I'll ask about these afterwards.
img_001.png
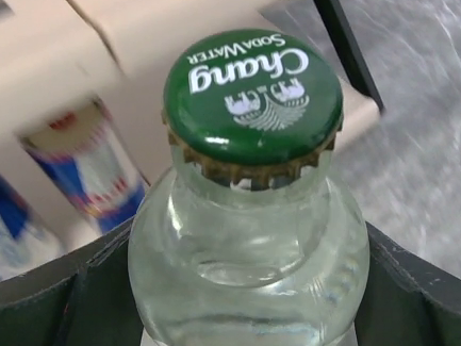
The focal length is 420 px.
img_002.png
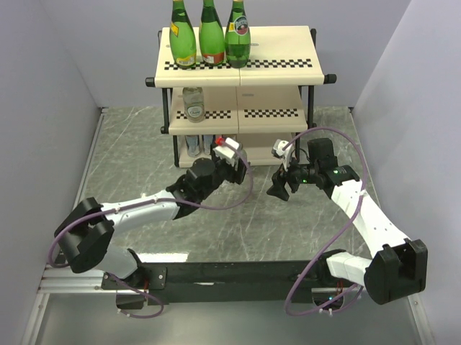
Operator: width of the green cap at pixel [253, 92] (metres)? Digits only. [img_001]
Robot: 0.026
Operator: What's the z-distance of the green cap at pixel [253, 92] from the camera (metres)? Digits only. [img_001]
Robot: 0.059
